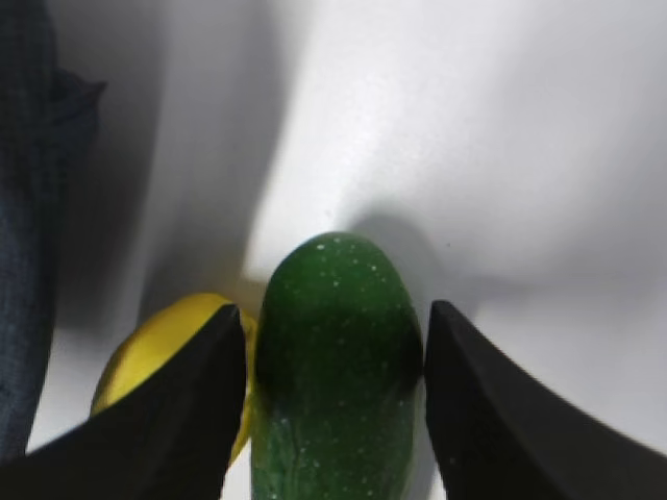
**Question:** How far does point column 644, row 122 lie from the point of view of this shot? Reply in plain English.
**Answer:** Depth: 11.6 centimetres.

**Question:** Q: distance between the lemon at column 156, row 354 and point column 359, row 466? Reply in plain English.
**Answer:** Around 6.1 centimetres, point to point.

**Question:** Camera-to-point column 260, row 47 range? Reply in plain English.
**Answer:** 14.4 centimetres, roughly.

